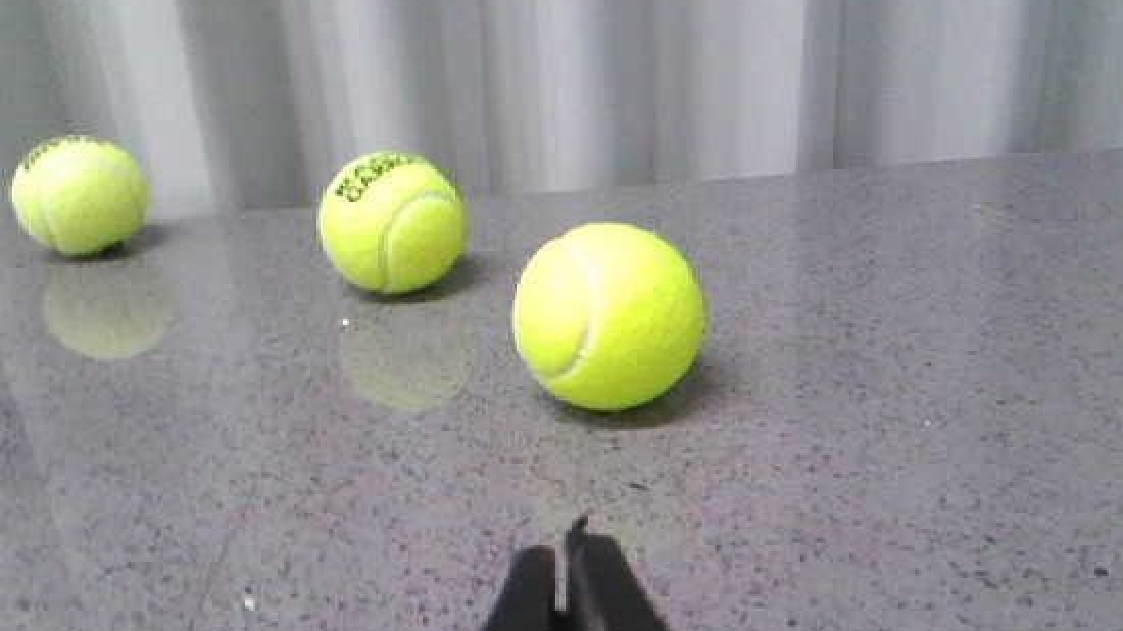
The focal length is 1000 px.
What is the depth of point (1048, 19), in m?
0.633
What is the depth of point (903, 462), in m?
0.314
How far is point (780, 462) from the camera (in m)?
0.318
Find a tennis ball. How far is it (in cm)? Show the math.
Position in the image: (607, 319)
Edges: (541, 248), (674, 381)
Size in the image = √((674 - 541)² + (381 - 248)²) = 188 px
Actual size ≈ 6.4 cm
Distance = focal length × actual size / size in the image = 1000 × 6.4 / 188 = 34.0 cm
